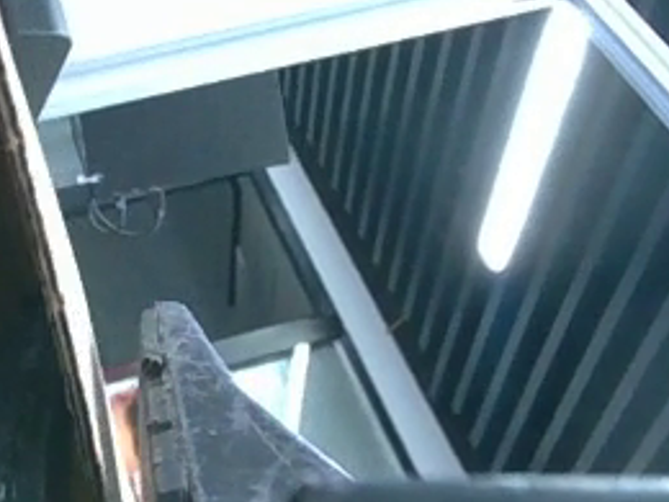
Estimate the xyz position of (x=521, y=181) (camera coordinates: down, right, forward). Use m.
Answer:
(-0.221, 0.557, 3.612)

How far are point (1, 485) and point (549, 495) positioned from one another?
0.053 metres

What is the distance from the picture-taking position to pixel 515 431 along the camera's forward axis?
415.1 centimetres

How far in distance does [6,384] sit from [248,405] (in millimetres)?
23

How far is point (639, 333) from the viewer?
132.44 inches

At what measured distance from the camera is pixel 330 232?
186.88 inches

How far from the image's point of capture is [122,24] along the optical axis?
2.909ft

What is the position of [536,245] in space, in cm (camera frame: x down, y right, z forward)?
(-2.3, 61.9, 373.1)

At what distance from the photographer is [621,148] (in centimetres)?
320.8

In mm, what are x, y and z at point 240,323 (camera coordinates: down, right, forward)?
(303, -412, 4760)

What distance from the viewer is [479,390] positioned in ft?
14.123

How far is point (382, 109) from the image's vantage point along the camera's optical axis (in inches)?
169.96

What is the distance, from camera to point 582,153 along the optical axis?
11.043ft

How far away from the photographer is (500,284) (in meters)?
3.972
